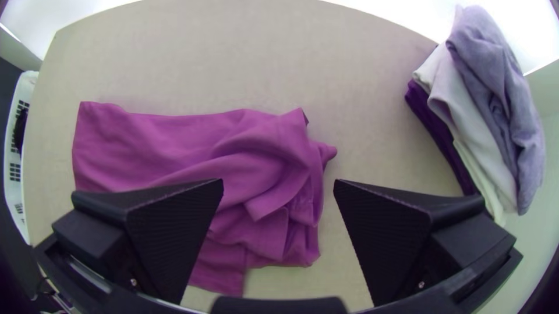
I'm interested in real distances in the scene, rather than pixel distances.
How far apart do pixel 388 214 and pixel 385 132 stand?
0.195 metres

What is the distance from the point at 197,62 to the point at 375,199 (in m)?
0.240

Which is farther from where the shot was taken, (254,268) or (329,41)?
(329,41)

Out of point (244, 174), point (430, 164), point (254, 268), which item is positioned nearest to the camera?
point (244, 174)

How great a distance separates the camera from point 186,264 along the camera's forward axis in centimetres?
6.7

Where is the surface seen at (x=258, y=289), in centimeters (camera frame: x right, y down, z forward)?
(-2.7, 19.0, 18.8)

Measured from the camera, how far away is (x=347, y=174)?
0.715 ft

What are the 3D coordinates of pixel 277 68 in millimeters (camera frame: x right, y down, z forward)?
(-3, -78, 230)

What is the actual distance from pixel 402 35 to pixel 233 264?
40.1 centimetres

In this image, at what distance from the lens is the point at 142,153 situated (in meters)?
0.169

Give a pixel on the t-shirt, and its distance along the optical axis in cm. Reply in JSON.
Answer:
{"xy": [157, 146], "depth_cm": 17.4}

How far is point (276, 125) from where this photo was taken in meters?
0.174

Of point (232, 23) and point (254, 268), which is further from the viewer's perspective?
point (232, 23)

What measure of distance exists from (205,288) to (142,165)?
0.164 m

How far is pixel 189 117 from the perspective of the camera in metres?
0.201

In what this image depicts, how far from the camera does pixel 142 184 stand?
0.546 feet

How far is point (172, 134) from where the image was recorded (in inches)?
7.38

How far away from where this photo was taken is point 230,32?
0.768ft
